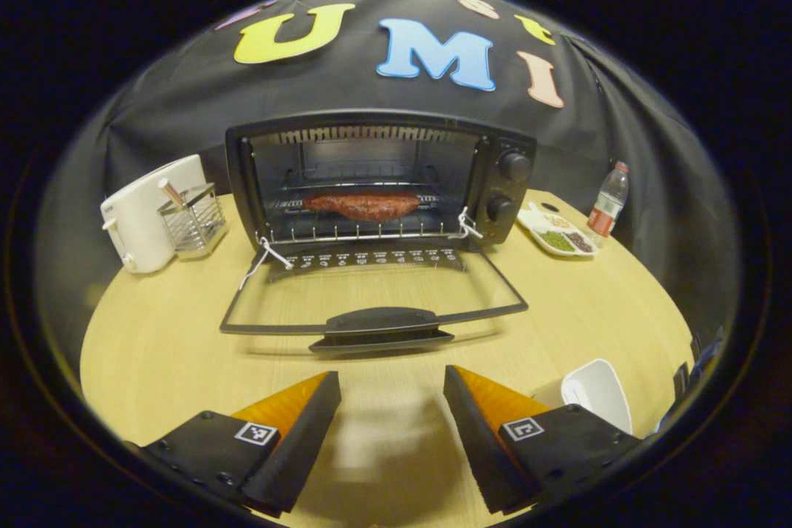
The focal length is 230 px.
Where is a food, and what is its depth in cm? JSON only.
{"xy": [362, 205], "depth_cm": 23.6}
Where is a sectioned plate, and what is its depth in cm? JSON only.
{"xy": [559, 239], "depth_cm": 34.4}
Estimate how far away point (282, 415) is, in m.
0.083
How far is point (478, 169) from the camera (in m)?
0.235
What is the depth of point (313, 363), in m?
0.188
